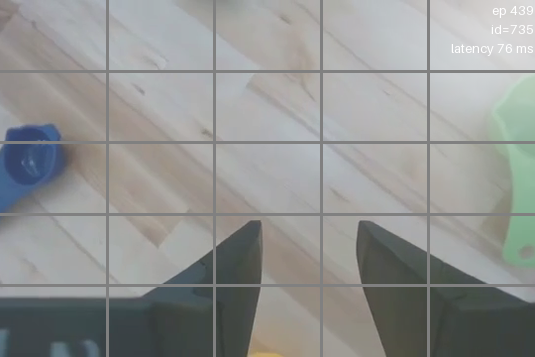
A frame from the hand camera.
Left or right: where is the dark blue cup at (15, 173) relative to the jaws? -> Left
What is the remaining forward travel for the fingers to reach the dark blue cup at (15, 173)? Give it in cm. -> Approx. 16.2cm
